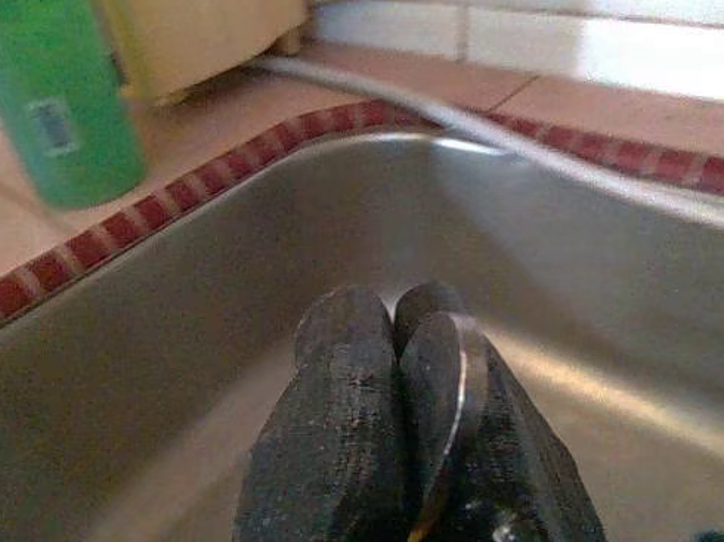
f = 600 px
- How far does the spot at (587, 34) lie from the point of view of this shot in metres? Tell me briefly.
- Maybe 0.346 m.
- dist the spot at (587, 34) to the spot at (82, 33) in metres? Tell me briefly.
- It's about 0.269 m.
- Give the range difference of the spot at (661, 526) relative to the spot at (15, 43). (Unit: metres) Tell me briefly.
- Around 0.043 m, I think.
